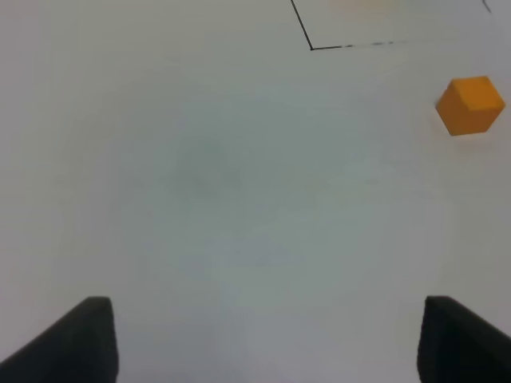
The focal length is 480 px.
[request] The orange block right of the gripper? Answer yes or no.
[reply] Yes
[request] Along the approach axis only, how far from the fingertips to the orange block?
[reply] Approximately 0.328m
